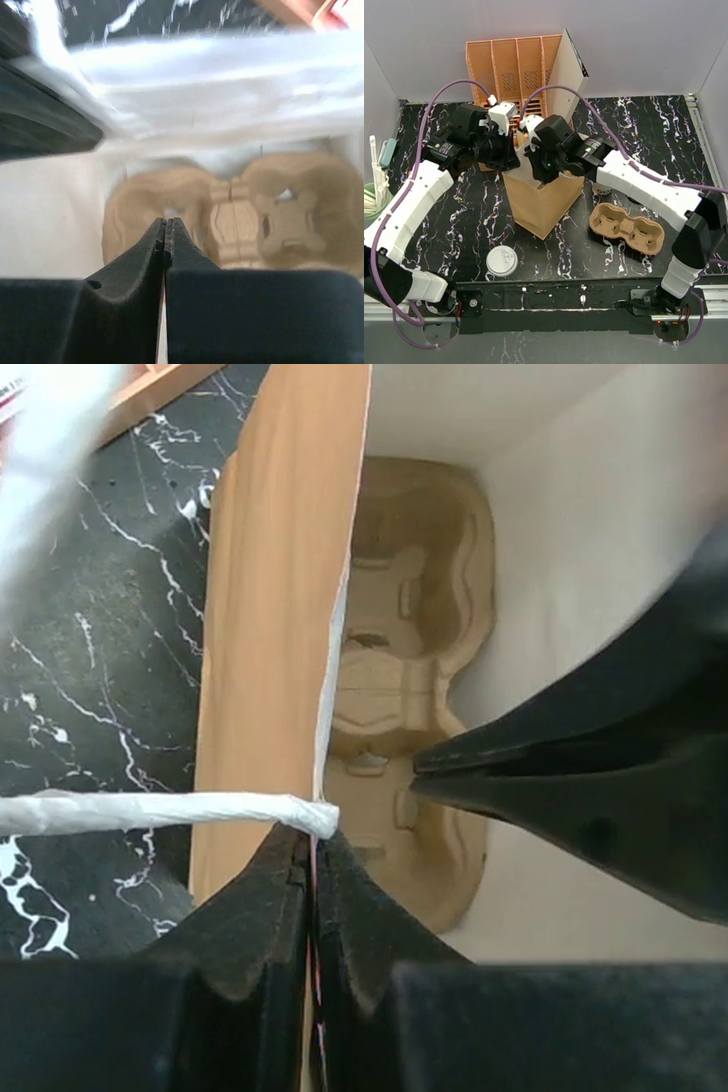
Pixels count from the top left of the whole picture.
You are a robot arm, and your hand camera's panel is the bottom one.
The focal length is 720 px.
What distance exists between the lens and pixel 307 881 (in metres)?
0.106

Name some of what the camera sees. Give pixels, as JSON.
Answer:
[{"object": "white twisted handle", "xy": [45, 818]}]

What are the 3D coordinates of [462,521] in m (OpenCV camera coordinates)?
(0.043, -0.092, 0.323)

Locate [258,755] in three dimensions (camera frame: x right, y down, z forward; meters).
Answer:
(-0.026, 0.007, 0.177)

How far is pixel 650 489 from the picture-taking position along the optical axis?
0.815 feet

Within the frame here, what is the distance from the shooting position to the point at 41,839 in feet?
1.113

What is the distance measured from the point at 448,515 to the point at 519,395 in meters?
0.068

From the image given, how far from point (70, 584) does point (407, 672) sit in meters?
0.170

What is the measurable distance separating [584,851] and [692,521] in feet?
0.496

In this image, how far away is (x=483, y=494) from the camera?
1.052 ft

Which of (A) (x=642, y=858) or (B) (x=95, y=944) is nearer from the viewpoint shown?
(A) (x=642, y=858)

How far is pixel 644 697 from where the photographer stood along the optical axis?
0.117 metres

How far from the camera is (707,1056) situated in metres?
0.031

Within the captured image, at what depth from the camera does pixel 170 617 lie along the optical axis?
1.187ft

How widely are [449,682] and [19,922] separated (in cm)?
23.5

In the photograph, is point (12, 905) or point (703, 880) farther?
point (12, 905)

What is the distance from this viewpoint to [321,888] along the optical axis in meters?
0.101

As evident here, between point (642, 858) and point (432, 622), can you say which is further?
point (432, 622)
